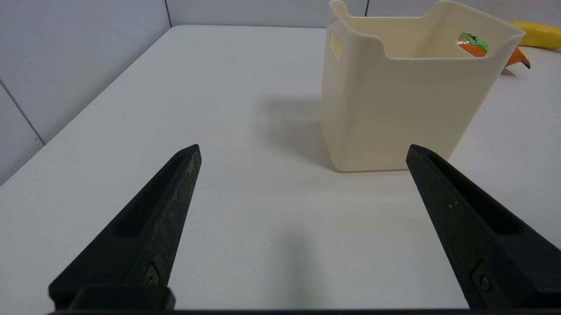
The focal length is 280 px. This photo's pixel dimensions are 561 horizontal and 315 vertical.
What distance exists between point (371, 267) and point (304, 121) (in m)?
0.18

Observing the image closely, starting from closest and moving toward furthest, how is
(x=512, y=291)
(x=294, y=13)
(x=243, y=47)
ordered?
(x=512, y=291), (x=243, y=47), (x=294, y=13)

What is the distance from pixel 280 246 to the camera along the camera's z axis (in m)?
0.20

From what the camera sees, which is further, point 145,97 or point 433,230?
point 145,97

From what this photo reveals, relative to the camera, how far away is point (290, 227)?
0.22 metres

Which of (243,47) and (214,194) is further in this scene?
(243,47)

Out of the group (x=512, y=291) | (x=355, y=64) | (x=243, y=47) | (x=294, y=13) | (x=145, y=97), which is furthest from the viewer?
(x=294, y=13)

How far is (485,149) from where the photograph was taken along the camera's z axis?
11.45 inches

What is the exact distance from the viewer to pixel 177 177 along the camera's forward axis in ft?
0.32

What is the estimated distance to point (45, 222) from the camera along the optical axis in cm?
21.8

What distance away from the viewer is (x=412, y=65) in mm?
190

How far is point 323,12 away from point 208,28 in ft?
0.77

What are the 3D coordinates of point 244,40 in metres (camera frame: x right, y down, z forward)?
(-0.065, -0.221, 0.522)

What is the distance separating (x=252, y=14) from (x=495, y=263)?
608 millimetres

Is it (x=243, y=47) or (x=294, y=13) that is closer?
(x=243, y=47)

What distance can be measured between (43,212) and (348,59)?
0.26 metres

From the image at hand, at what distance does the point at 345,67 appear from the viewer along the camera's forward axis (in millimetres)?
199

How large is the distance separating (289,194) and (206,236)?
76mm

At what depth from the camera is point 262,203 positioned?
0.23m

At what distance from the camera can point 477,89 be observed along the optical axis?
20.8 cm

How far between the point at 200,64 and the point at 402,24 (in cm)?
29.5

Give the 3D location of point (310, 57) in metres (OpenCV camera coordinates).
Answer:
(0.050, -0.169, 0.466)

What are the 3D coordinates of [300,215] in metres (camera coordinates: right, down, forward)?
(0.017, 0.045, 0.225)
